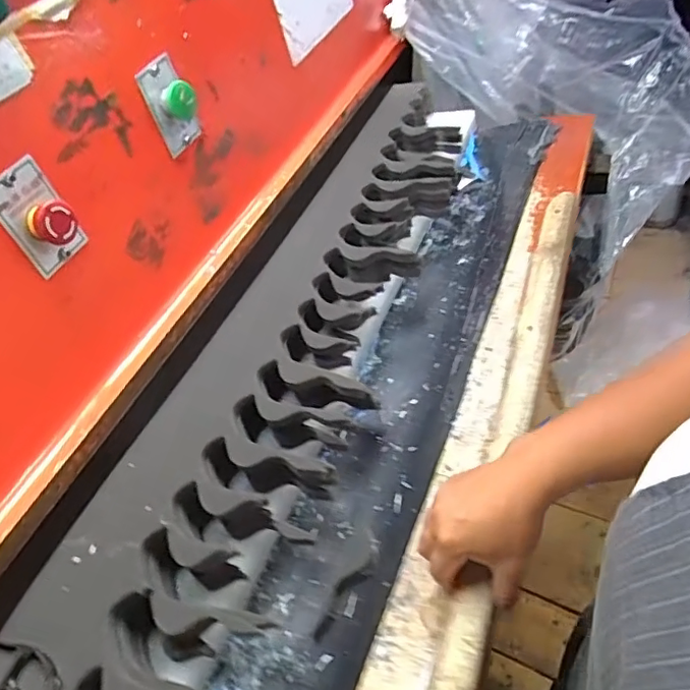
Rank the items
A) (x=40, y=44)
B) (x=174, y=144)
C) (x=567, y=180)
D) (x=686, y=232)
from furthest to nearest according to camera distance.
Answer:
(x=686, y=232) > (x=567, y=180) > (x=174, y=144) > (x=40, y=44)

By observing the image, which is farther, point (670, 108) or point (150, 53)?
point (670, 108)

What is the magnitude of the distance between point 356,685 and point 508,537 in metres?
0.18

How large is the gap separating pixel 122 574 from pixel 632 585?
420mm

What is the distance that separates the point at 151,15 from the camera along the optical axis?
0.59 meters

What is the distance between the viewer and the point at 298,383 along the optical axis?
2.043 ft

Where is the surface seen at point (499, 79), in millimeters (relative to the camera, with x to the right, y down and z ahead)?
(302, -515, 1117)

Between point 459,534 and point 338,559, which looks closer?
point 459,534

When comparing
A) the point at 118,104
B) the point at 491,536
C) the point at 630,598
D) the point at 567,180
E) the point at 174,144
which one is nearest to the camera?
the point at 630,598

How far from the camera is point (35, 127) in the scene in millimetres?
498

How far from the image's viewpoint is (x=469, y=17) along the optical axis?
1093mm

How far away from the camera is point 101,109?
1.796ft

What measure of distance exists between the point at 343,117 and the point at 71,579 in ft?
2.54

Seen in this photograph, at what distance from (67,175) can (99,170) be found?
0.03 meters

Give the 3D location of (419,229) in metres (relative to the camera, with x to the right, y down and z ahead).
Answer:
(0.123, -0.186, 0.928)

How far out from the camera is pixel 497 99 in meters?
1.10

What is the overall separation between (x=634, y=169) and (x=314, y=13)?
25.64 inches

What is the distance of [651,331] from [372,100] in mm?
1224

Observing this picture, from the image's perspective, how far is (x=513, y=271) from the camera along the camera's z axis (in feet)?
2.58

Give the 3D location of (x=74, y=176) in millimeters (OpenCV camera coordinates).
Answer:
(-250, -155, 536)

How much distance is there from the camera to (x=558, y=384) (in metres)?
1.83

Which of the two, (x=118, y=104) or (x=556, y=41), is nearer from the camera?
(x=118, y=104)

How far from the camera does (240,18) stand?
2.526ft
